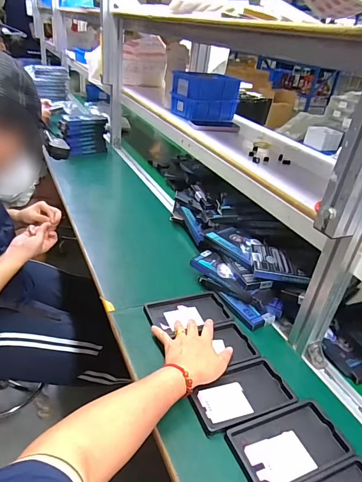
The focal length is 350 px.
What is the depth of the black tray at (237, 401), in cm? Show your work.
Edges: (195, 412), (281, 378)
Physical size ≈ 14.5 cm
Size in the image = sqrt((281 - 195)^2 + (412 - 378)^2) = 92 px
Distance from the camera = focal length * physical size / size in the image = 350 * 14.5 / 92 = 55.2 cm
